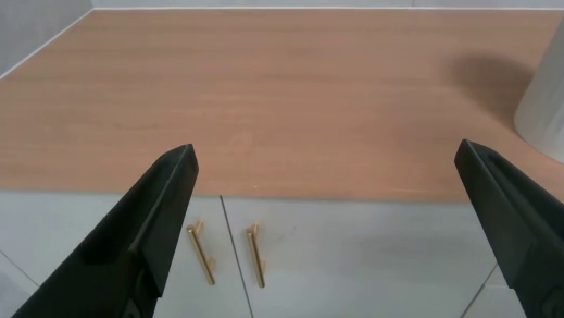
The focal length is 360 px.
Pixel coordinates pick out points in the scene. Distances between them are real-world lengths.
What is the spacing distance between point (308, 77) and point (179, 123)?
22.2 cm

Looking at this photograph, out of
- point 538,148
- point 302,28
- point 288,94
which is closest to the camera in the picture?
point 538,148

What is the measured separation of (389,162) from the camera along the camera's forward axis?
433 mm

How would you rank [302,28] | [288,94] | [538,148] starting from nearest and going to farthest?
1. [538,148]
2. [288,94]
3. [302,28]

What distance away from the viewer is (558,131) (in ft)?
1.331

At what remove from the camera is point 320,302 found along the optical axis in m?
0.641

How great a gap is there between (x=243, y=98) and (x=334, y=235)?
24.8 centimetres

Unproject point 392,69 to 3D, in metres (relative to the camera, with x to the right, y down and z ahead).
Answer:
(0.192, -0.155, 0.610)

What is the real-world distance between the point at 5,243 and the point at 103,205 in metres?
0.231

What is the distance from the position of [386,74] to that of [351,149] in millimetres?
213

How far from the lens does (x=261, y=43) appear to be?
0.706m

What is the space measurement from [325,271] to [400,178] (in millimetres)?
220

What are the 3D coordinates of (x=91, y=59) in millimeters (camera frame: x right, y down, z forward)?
(-348, -183, 676)

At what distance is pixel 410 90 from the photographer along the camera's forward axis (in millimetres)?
555

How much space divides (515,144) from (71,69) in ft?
2.373

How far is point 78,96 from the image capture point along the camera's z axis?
0.582 m

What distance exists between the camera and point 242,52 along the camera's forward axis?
674 millimetres

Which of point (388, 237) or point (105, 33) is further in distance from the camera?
point (105, 33)

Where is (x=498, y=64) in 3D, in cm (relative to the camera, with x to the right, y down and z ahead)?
(38.5, -16.8, 61.2)

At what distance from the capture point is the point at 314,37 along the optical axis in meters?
0.717

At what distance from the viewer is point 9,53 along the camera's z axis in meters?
0.664

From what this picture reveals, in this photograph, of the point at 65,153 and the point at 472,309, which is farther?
the point at 472,309

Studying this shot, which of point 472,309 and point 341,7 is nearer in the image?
point 472,309
